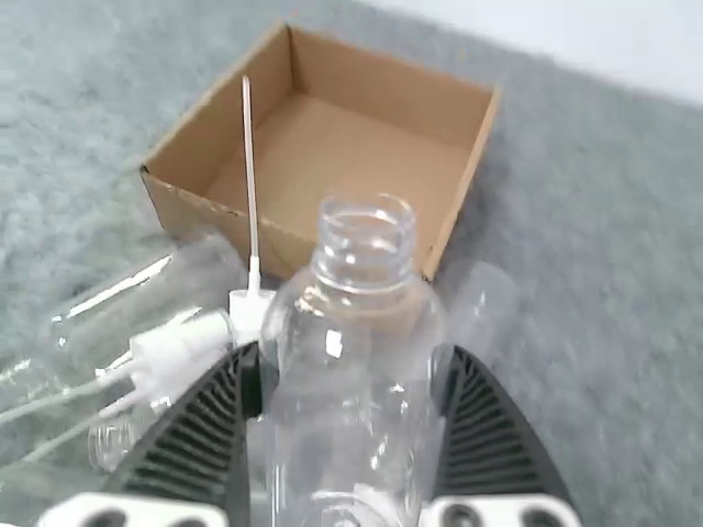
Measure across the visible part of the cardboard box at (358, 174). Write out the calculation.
True size ≈ 15.3 cm
Edges: (183, 118), (460, 207)
Size in the image = √((460 − 183)² + (207 − 118)²) = 291 px
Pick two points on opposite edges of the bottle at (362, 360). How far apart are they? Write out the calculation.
True size ≈ 4.5 cm
Edges: (263, 360), (448, 360)
Size in the image = 448 − 263 = 185 px
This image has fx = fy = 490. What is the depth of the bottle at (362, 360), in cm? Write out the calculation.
Depth = focal length × true size / size in the image = 490 × 4.5 / 185 = 11.9 cm
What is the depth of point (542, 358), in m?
0.261
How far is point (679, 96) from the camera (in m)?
0.410
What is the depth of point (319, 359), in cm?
11.6
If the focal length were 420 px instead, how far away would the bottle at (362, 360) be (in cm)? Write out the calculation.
Depth = focal length × true size / size in the image = 420 × 4.5 / 185 = 10.2 cm
